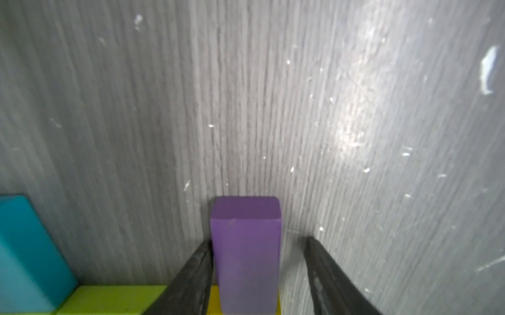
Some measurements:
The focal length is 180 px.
[request] Break down the path from the hand to the yellow block at pixel <214, 300> into its three gripper-frame parts.
[reply] 2.4 centimetres to the left, 2.5 centimetres down, 1.0 centimetres back
[request] distance from fingertips to the purple block at pixel <246, 253>?
[reply] 2.0 centimetres
